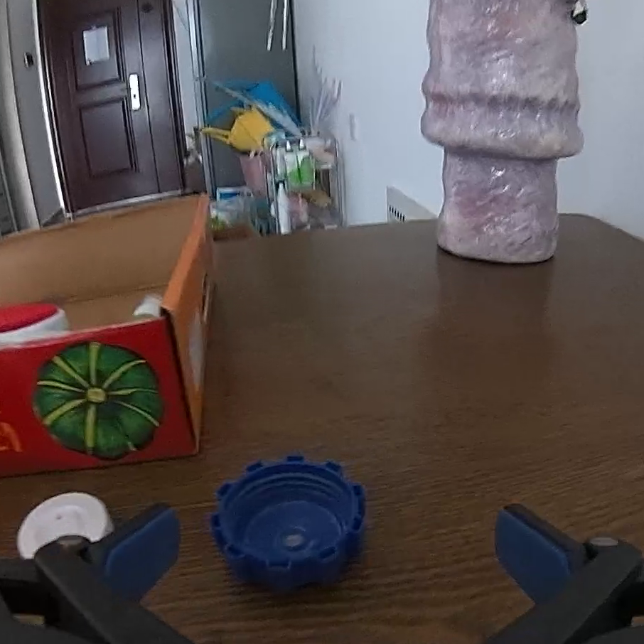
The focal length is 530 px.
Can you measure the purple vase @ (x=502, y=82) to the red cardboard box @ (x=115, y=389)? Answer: 0.33 m
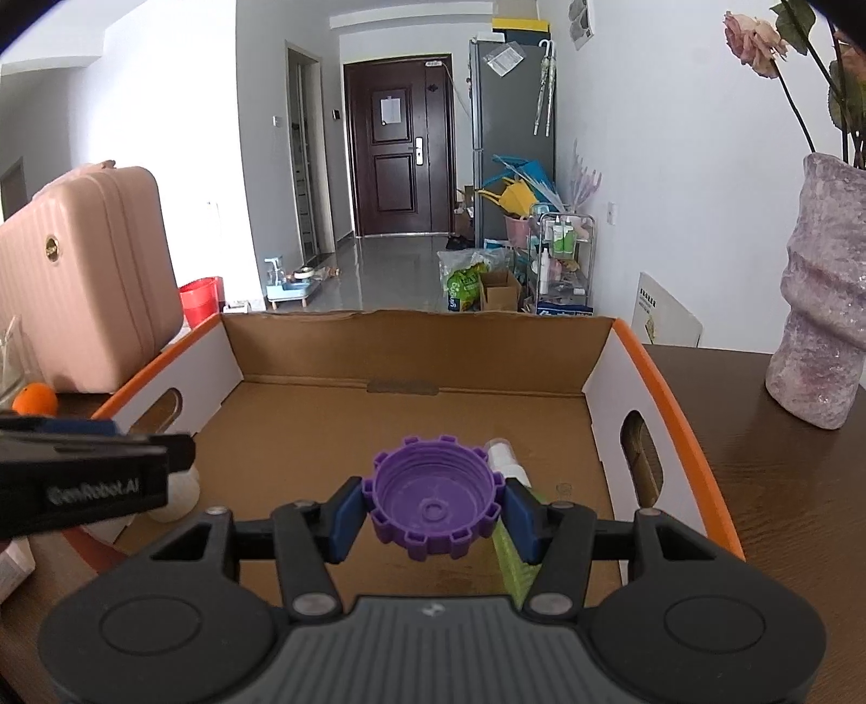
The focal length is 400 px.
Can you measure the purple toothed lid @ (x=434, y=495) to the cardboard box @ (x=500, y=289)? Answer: 1.92 m
